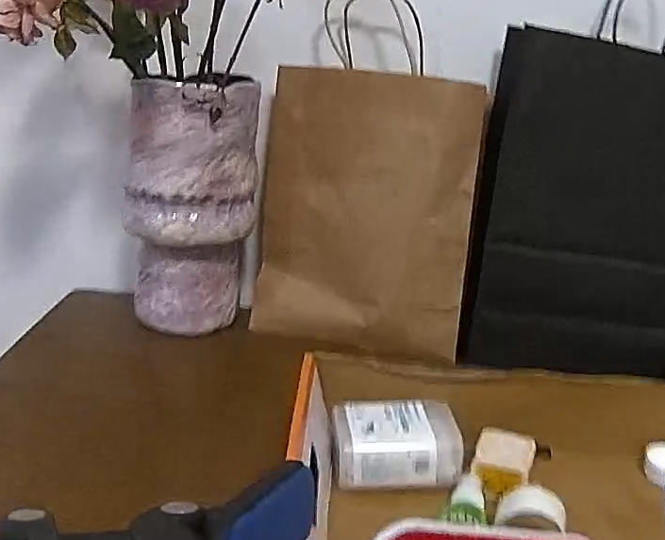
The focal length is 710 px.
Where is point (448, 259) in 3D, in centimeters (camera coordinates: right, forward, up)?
(11.0, 66.5, 1.0)

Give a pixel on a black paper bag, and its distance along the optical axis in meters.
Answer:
[614, 216], 0.608 meters

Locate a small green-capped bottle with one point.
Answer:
[466,499]

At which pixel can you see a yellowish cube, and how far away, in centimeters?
(502,453), 46.4 centimeters

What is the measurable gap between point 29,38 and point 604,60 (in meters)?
0.490

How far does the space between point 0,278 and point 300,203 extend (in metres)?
0.411

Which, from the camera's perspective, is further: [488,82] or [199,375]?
[488,82]

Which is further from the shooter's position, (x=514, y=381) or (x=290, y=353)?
(x=290, y=353)

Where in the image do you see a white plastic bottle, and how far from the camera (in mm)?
(394, 443), 453 mm

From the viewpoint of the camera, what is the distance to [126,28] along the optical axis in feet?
1.916

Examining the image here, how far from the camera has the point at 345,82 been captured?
26.12 inches

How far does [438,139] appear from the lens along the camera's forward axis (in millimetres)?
651

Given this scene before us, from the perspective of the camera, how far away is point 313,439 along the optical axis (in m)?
0.437

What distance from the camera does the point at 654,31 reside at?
65.1 cm

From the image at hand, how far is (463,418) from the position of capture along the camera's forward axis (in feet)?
1.693

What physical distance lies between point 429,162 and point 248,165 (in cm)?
17.1

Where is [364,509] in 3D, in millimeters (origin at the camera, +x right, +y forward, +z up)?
(17, 445, -157)

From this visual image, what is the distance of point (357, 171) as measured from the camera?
0.671 m

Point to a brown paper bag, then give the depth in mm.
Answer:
(369, 216), 674 mm

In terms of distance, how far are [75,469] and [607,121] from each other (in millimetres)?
523

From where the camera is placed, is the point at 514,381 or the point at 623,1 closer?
the point at 514,381

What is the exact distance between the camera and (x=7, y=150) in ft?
2.507
